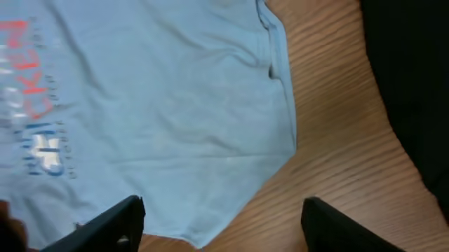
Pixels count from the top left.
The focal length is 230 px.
side shift to align with the black garment @ (405, 24): right by 197 mm
the black garment @ (405, 24) forward distance from tips along the approach axis: 197 mm
the T-shirt @ (147, 102) L/R of the fingertips: left
approach-axis distance from fingertips to the T-shirt @ (147, 102): 270 mm
